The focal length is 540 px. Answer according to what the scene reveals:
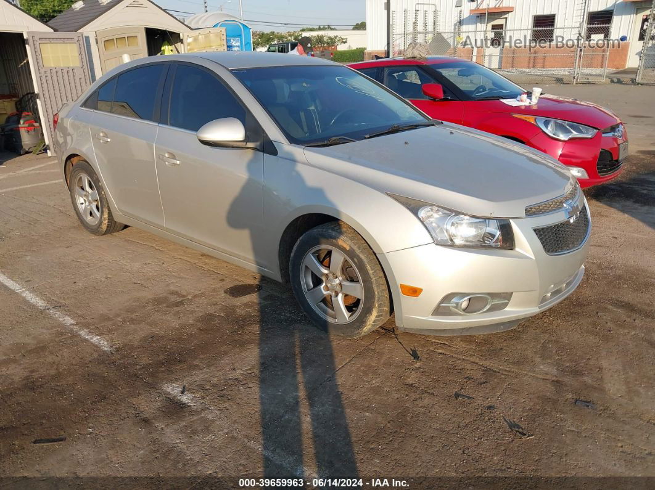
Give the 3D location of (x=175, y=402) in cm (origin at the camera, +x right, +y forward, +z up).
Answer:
(-83, 296, -86)

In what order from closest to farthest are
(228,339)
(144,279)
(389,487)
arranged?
1. (389,487)
2. (228,339)
3. (144,279)

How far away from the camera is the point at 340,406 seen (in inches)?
114

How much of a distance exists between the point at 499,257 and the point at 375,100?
205 centimetres

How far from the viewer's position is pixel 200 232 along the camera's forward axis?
419 cm

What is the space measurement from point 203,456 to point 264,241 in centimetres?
157

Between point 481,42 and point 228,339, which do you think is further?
point 481,42

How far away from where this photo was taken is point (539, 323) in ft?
12.1

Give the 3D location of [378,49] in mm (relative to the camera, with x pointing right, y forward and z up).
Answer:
(3186, 34094, 12241)

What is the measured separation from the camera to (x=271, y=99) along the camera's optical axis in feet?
12.8

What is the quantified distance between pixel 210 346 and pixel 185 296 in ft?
2.71

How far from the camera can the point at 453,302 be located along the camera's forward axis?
119 inches

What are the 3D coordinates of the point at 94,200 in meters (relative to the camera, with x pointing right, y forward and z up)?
(-2.30, 5.37, 0.44)

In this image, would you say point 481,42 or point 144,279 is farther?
point 481,42

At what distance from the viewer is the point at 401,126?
4188 mm

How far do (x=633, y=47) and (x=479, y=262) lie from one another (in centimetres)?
3016

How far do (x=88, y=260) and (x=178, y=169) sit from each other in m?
1.54

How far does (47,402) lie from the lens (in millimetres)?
2990

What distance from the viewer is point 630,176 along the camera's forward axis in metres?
7.47

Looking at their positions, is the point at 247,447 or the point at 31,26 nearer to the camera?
the point at 247,447

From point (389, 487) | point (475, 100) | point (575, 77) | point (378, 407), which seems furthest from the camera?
point (575, 77)

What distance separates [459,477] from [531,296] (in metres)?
1.16

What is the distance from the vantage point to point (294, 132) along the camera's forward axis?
3711mm
